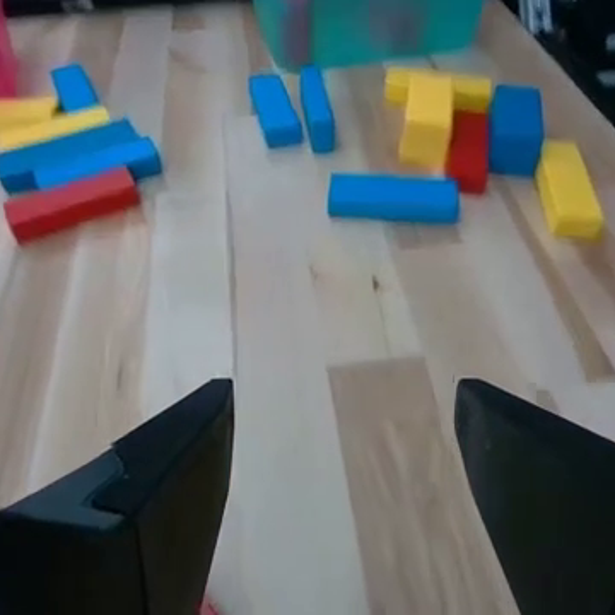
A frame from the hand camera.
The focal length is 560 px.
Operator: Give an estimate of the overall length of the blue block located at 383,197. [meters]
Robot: Around 0.07 meters
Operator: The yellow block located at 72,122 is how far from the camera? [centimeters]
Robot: Around 38 centimeters
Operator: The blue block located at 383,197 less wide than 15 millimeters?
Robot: No
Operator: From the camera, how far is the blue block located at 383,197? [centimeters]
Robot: Around 32 centimeters
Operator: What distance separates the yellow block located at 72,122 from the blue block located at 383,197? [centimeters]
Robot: Around 22 centimeters
